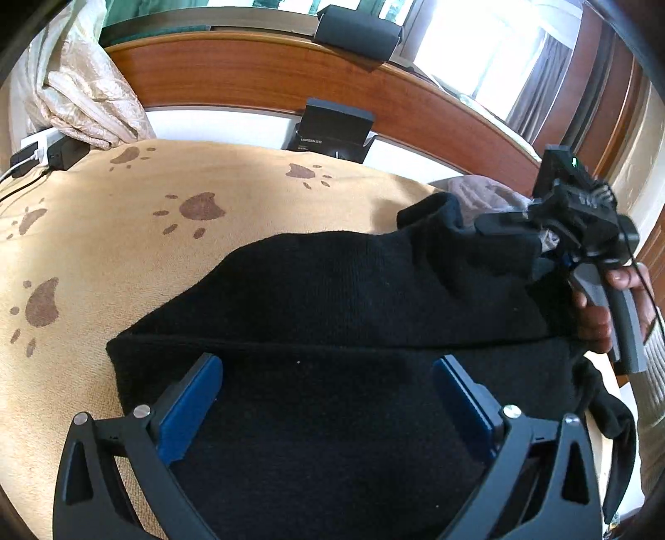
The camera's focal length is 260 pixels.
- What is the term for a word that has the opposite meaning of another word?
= An antonym
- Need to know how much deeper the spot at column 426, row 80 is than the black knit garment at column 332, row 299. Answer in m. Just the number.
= 0.131
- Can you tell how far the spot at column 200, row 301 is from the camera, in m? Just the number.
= 0.127
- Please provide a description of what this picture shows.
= A wide-angle view shows a black garment lying on a tan, paw-print bed cover between two gripper jaws, while a hand at the right holds another dark gripper device near a curved wooden headboard and a window.
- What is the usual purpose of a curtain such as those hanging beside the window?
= A curtain is normally used to block light and provide privacy.
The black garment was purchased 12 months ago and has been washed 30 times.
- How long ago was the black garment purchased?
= 12 months ago
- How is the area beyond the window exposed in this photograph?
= The area beyond the window is very bright and partly overexposed.
